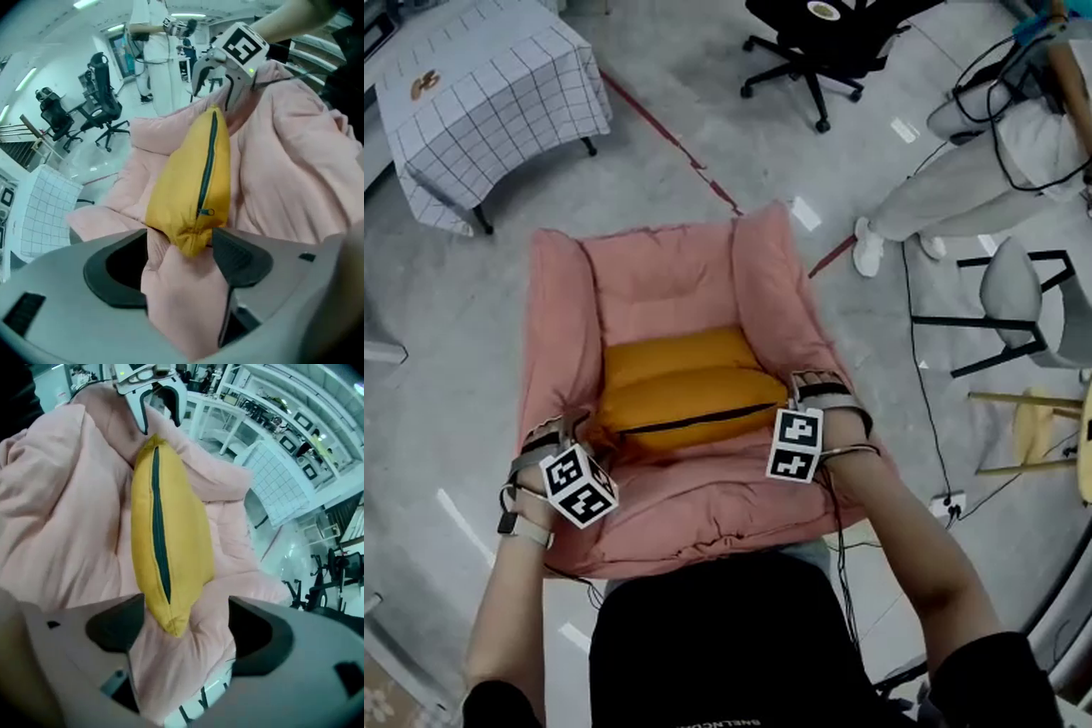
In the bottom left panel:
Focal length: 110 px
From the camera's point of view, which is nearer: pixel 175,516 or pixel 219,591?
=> pixel 175,516
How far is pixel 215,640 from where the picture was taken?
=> 6.3 in
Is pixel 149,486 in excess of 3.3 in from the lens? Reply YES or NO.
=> YES
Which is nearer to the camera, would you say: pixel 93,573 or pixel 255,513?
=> pixel 93,573
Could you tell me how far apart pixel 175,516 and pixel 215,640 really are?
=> 9.4 in
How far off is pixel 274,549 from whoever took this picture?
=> 42.5 in
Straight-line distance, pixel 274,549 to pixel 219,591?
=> 51.5 in
